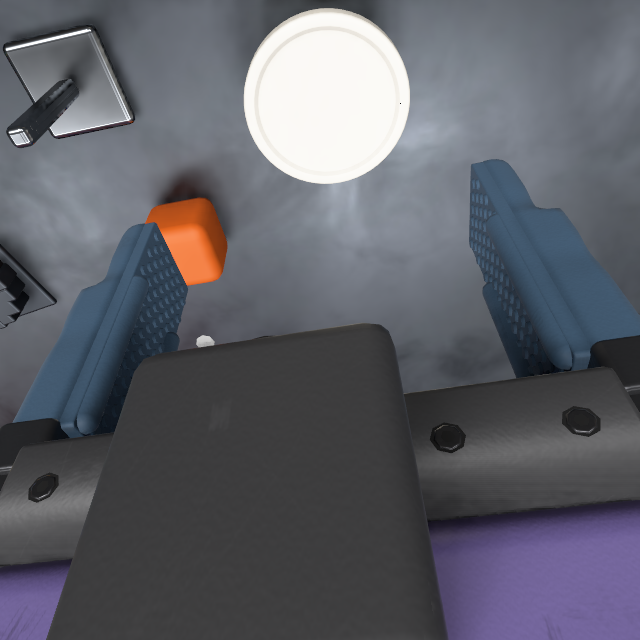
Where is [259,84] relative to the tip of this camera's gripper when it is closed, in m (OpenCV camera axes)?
(-0.027, -0.083, 0.075)

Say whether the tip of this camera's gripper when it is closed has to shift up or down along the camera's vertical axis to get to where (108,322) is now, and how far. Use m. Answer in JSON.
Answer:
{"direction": "down", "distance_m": 0.029}

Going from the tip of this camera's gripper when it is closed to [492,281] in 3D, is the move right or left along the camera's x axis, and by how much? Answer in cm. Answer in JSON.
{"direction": "right", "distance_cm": 4.8}

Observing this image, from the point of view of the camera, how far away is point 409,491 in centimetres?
4.2

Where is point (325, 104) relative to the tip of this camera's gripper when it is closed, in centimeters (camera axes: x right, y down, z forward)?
(0.4, -7.6, 8.2)

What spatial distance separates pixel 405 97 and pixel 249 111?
2.96 inches

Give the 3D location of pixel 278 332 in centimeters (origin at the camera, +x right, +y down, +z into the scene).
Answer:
(-3.5, 1.0, 41.1)

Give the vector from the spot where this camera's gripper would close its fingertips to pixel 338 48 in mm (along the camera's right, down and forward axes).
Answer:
(9, -94, 66)

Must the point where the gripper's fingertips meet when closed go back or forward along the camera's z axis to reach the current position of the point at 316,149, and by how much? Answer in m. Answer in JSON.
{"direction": "forward", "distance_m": 0.098}

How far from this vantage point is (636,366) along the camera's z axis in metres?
0.080

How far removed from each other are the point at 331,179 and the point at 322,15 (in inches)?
3.01

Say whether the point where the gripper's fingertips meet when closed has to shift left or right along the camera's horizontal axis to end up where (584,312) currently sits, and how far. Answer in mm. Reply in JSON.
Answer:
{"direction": "right", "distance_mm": 50}

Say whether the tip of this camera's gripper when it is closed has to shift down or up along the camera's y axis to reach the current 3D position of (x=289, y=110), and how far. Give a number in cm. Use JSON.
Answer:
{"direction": "up", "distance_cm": 7.4}

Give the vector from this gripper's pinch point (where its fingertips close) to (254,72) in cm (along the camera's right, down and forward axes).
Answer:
(-2.9, -8.6, 7.0)

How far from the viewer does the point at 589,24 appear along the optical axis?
0.260m

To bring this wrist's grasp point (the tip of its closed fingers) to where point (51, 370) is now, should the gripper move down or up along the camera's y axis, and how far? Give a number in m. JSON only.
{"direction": "down", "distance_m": 0.039}

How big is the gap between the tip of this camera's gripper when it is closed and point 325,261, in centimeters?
20.7

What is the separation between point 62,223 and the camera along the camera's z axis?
33.5 centimetres

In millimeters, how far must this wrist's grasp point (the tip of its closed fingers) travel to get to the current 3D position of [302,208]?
182

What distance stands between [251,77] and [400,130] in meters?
0.076
